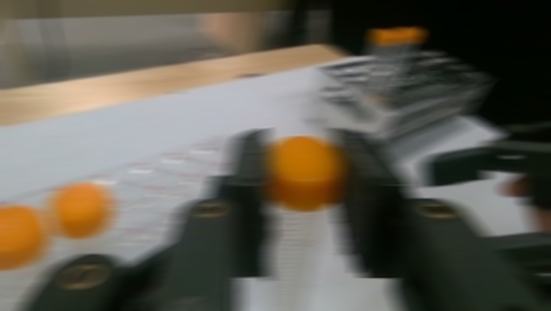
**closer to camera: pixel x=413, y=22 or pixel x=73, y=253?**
pixel x=73, y=253

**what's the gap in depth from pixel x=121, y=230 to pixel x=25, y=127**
around 138 mm

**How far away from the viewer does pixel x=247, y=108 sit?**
around 430 mm

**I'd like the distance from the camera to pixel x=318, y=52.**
around 676 mm

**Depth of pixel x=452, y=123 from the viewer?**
around 518 mm

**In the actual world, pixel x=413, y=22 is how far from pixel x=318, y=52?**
around 643 mm

